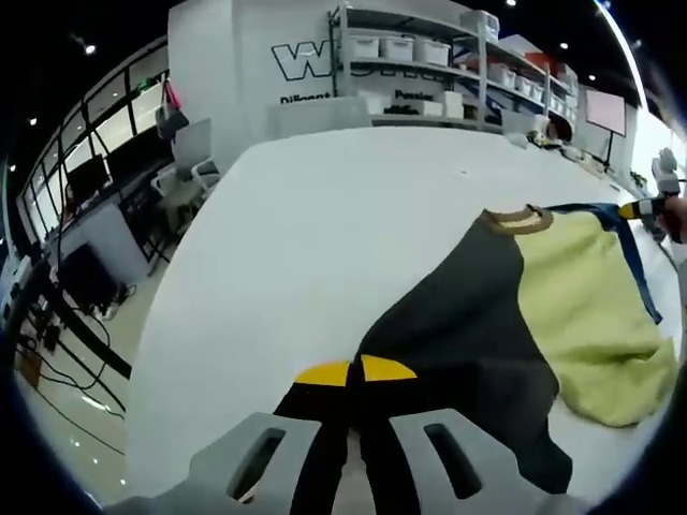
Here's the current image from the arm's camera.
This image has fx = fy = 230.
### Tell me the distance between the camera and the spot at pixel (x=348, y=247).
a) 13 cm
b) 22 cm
b) 22 cm

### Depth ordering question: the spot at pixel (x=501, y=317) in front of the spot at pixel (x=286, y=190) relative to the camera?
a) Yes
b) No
a) Yes

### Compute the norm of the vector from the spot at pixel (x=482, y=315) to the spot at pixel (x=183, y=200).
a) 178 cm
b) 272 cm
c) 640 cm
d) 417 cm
a) 178 cm

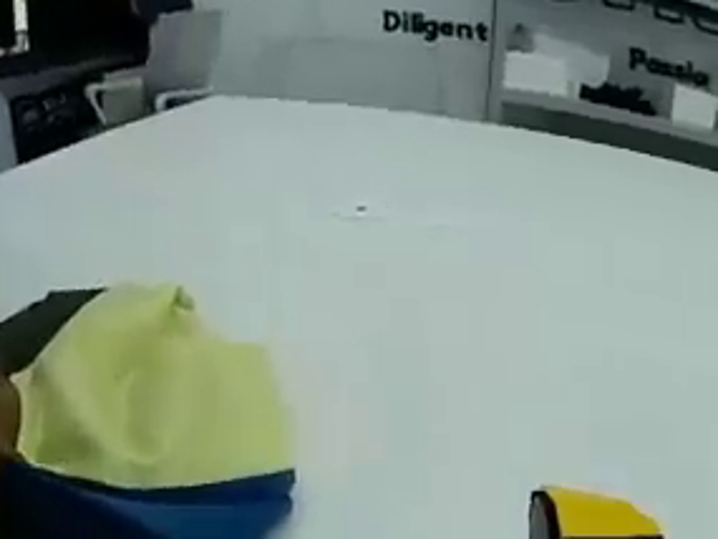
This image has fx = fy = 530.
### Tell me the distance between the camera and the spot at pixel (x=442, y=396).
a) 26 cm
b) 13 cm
a) 26 cm

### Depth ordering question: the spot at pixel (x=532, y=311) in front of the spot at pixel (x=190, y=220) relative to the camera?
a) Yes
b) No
a) Yes

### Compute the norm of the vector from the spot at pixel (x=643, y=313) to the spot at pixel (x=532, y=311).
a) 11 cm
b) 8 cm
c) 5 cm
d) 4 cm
b) 8 cm

